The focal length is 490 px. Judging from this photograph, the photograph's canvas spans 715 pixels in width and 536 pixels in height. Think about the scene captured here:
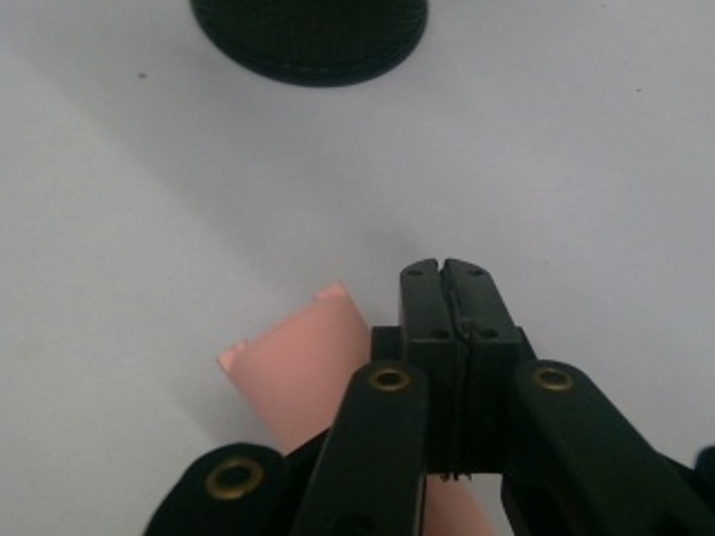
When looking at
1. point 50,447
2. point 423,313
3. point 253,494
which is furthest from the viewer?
point 50,447

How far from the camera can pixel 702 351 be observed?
137 millimetres

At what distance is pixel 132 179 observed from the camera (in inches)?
5.74

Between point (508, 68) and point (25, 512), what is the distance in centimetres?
19.1

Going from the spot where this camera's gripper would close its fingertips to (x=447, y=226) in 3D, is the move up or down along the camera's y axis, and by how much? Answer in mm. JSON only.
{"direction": "up", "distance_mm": 19}

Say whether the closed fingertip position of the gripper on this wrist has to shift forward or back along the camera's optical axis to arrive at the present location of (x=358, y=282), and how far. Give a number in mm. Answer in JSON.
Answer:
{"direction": "forward", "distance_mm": 27}

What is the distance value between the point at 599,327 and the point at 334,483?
4.51 inches

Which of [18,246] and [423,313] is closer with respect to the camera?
[423,313]

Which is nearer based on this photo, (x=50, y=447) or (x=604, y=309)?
(x=50, y=447)

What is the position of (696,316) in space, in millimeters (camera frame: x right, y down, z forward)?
(105, 15, 142)

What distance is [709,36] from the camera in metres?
0.192

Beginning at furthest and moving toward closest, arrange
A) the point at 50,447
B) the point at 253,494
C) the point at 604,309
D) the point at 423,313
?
the point at 604,309 > the point at 50,447 > the point at 423,313 > the point at 253,494

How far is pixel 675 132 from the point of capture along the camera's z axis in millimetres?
169

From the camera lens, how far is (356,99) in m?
0.163

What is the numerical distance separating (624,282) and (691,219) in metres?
0.038

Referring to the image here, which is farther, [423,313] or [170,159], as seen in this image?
[170,159]

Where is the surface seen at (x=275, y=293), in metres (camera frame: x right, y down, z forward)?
(-0.022, 0.007, 0.136)

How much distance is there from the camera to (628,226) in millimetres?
152

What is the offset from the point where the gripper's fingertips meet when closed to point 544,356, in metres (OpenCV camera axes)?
(0.034, 0.019, 0.022)

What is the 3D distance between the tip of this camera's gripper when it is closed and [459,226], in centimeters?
4.3

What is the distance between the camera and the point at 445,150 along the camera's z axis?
0.158 meters

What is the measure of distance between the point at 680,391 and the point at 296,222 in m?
0.122

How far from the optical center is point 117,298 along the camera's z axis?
0.132 metres

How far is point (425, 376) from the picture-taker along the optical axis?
0.225 feet

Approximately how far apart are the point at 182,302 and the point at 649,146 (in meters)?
0.163

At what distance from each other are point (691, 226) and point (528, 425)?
0.133 metres

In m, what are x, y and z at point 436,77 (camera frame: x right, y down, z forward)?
(0.028, -0.068, 0.170)
